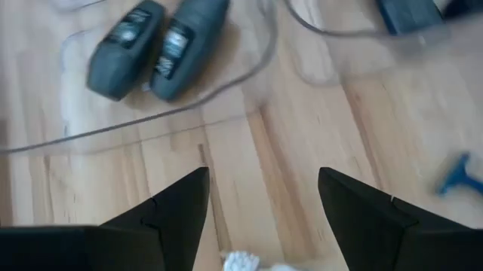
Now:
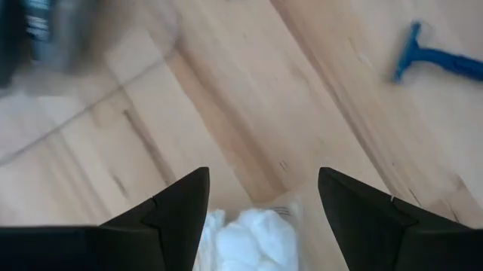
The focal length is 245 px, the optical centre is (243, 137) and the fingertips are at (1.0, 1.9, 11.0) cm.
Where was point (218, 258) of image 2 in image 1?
out of view
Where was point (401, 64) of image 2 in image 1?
[446, 182]
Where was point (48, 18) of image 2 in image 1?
[176, 62]
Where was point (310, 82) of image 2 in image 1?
[363, 172]
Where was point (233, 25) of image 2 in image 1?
[311, 107]
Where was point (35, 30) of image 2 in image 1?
[162, 68]
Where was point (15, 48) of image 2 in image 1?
[139, 75]
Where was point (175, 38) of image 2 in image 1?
[261, 102]
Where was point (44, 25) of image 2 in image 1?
[170, 67]
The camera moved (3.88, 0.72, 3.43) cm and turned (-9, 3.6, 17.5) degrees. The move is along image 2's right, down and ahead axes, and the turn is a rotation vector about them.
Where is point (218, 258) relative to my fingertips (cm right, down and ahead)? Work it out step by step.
Match in image 1: out of view, so can't triangulate
Depth by eye ≈ 16.9 cm
Right of the camera = (x − centre x) × depth ÷ focal length = (218 − 243) × 16.9 ÷ 245 = -1.7 cm
Down from the camera = (y − centre y) × depth ÷ focal length = (258 − 137) × 16.9 ÷ 245 = 8.3 cm
Offset = (right, down, depth) − fingertips = (-1.7, 8.3, 16.9) − (1.0, 1.9, 11.0) = (-2.7, 6.4, 5.9) cm
Between the fingers? no
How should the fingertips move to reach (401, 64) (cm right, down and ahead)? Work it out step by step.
Match in image 1: (446, 182)
Lens distortion: small
Without the rotation = (446, 182) rotated by (9, -3.6, -17.5) degrees = (420, 85)
Shift in y = 85 − 64 = 21 px
Pixels from centre = 85 − 137 = -52 px
Depth = (focal length × move down − pixels from centre × move ahead) ÷ shift = (245 × 0.72 − (-52) × 3.43) ÷ 21 = (176.4 − (-178.36)) ÷ 21 = 354.76 ÷ 21 = 16.9 cm
Right of the camera ≈ 11.0 cm
Down from the camera ≈ -5.2 cm
Offset = (right, down, depth) − fingertips = (11.0, -5.2, 16.9) − (1.0, 1.9, 11.0) = (10.0, -7.1, 5.9) cm
Between the fingers? no
